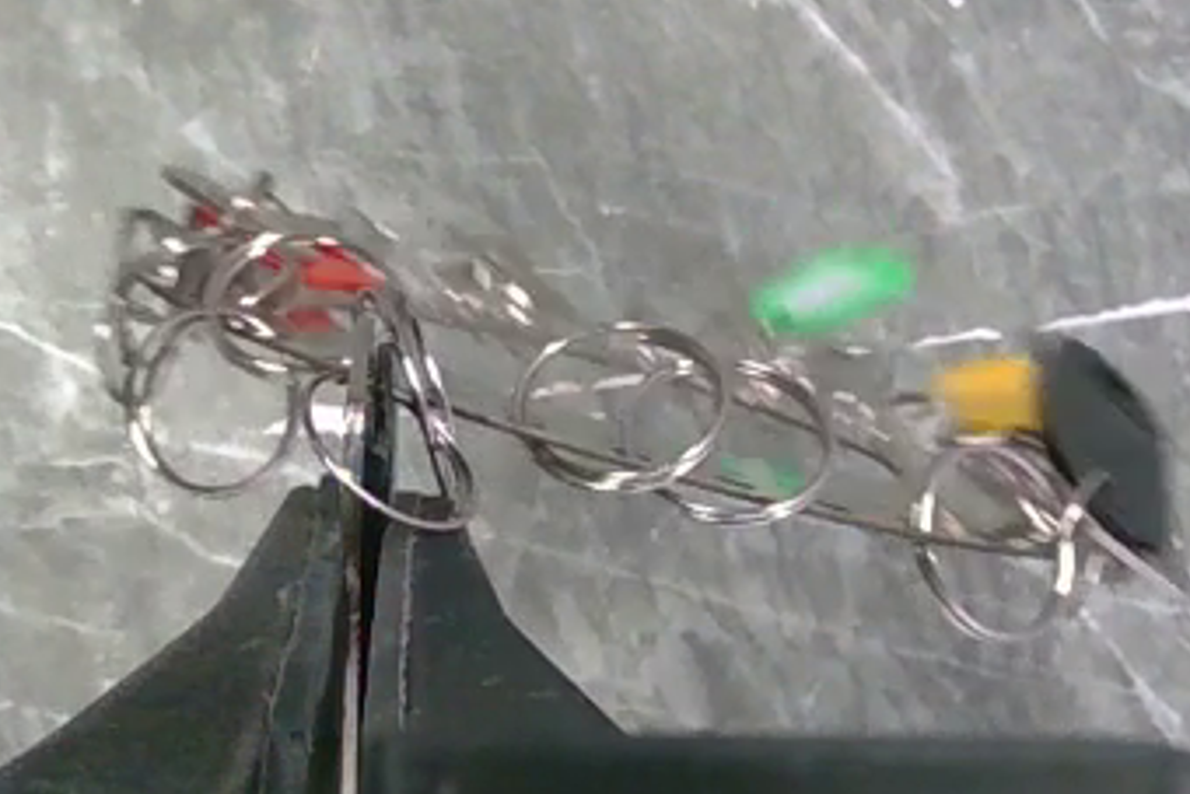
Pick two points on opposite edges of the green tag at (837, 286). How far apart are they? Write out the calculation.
Real size ≈ 4.6 cm
Edge pixels: (763, 324), (898, 256)
Size in the image = sqrt((898 - 763)^2 + (324 - 256)^2) = 151 px
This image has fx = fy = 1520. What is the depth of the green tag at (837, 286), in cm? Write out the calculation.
Distance = focal length * real size / size in the image = 1520 * 4.6 / 151 = 46.3 cm
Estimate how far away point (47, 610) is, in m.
0.403
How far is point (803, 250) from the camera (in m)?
0.441
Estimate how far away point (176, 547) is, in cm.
40.9
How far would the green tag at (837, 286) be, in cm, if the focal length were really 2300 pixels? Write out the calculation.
Distance = focal length * real size / size in the image = 2300 * 4.6 / 151 = 70.1 cm
